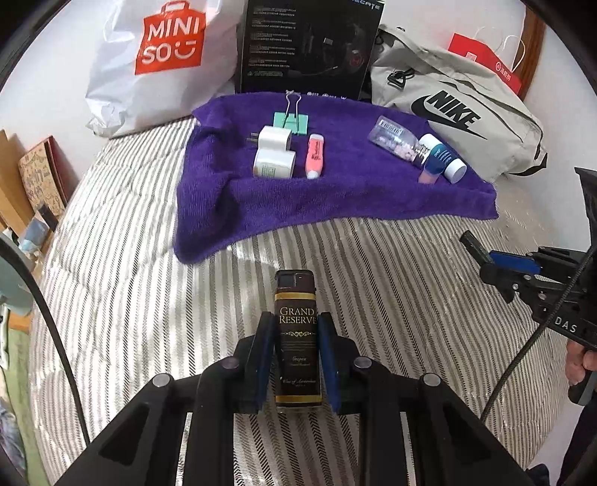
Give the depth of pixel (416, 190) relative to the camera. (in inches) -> Depth: 6.9 inches.
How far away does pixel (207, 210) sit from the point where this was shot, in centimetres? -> 12.5 centimetres.
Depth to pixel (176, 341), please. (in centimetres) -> The camera is 11.3 centimetres from pixel (176, 341).
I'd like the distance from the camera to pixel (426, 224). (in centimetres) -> Depth: 20.2 centimetres.
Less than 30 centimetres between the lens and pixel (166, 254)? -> Yes
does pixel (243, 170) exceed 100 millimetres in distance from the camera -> Yes
